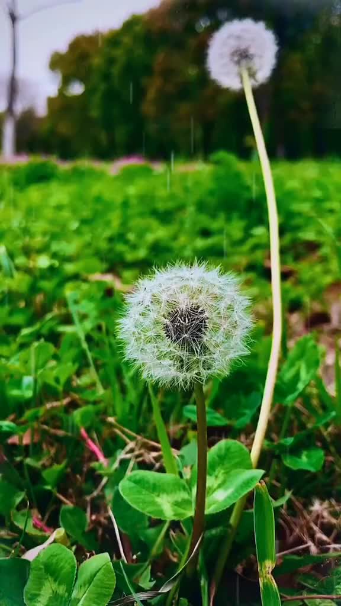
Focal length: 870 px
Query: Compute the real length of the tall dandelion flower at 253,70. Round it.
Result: 29 centimeters.
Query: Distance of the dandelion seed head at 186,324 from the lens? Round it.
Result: 29 centimeters.
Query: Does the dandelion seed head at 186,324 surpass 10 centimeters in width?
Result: No.
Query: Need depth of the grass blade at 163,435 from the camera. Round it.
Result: 34 centimeters.
